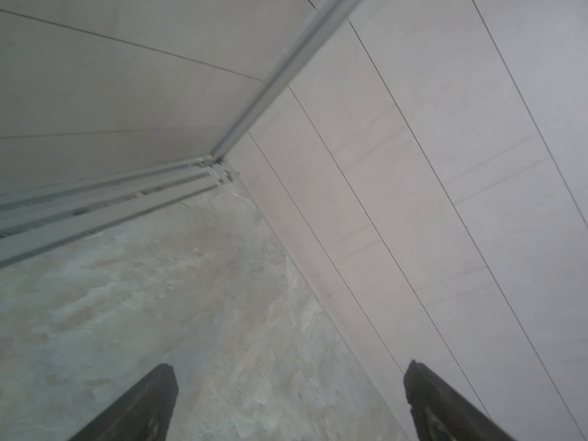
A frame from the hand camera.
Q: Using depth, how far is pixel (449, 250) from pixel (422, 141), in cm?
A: 19.6 centimetres
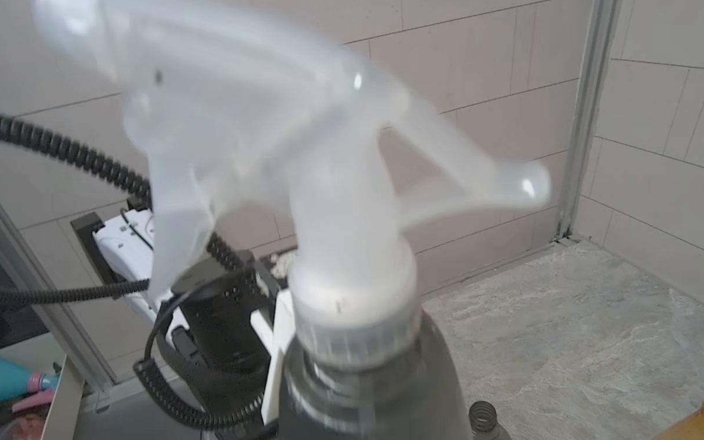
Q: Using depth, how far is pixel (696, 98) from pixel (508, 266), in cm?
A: 38.4 centimetres
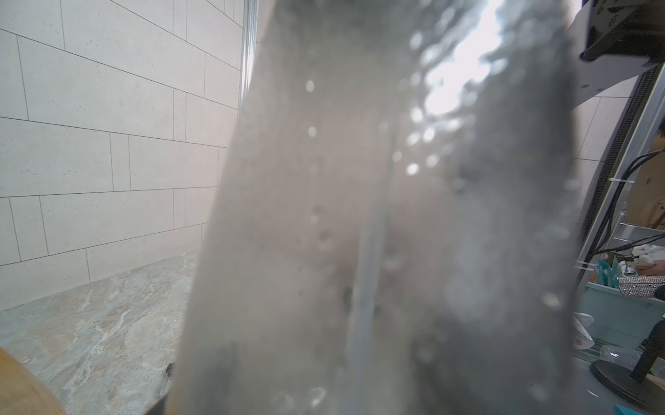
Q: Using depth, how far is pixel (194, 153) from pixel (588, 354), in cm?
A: 116.6 centimetres
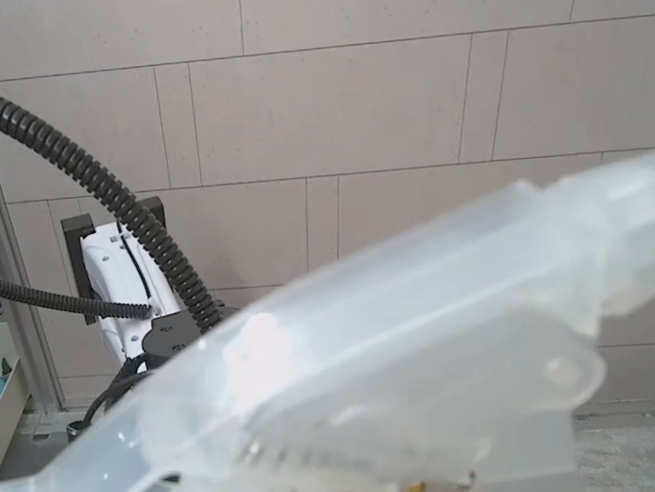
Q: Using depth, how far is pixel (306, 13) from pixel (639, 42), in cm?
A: 33.6 centimetres
